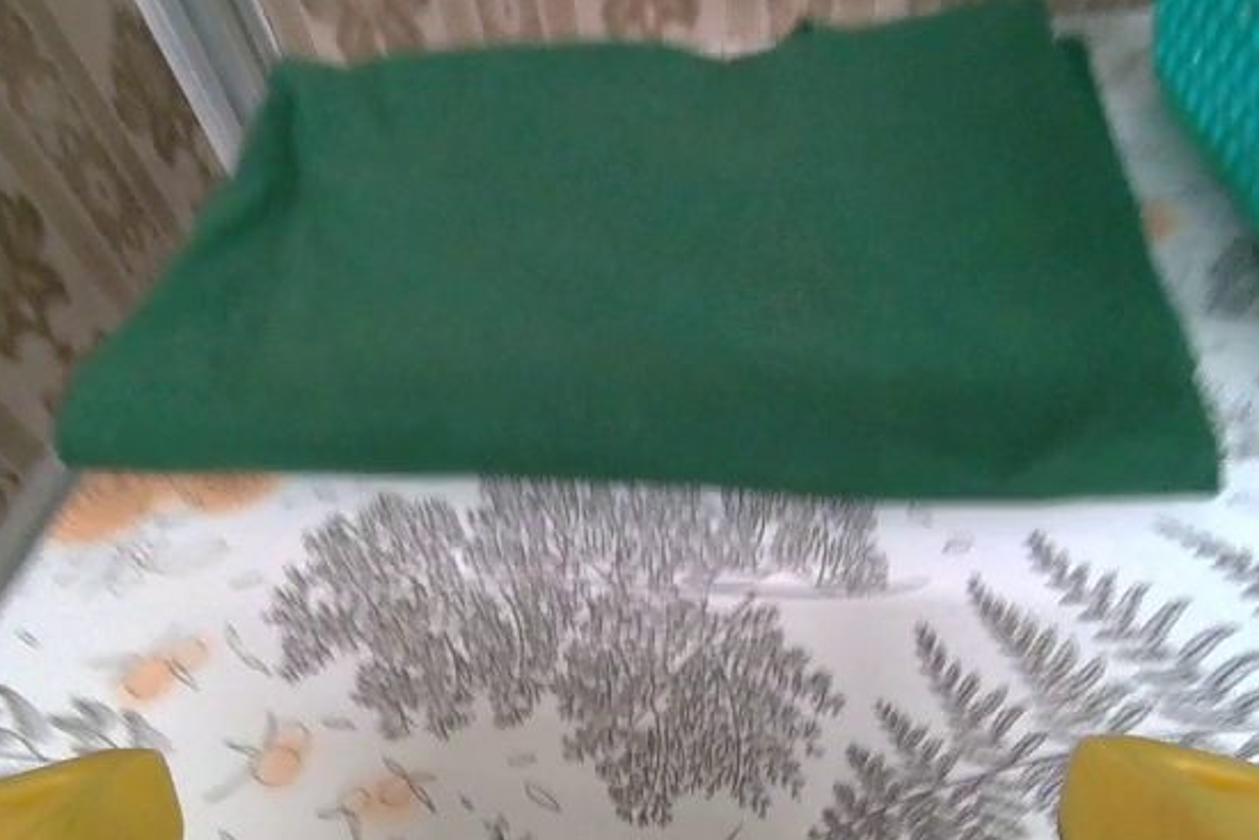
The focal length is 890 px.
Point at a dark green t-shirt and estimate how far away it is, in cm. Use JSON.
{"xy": [662, 250], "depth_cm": 27.1}
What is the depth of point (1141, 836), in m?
0.081
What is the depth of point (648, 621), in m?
0.213
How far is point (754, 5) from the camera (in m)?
0.419
